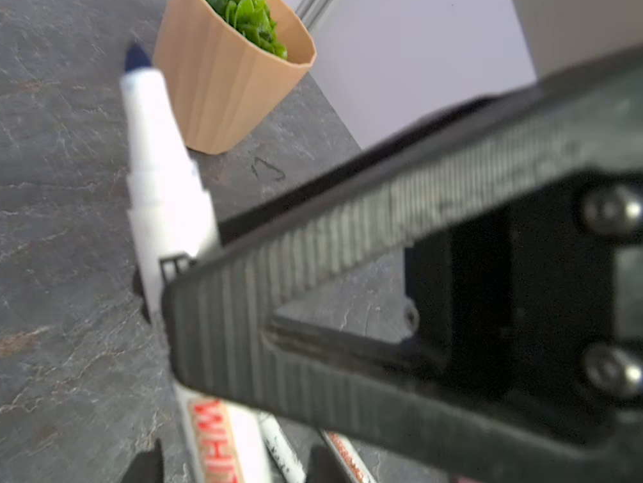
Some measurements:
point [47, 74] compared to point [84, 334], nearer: point [84, 334]
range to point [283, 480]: 28.4 centimeters
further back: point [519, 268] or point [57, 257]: point [57, 257]
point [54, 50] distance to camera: 34.7 centimeters
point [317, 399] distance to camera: 6.6 centimeters
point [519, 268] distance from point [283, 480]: 25.3 centimeters
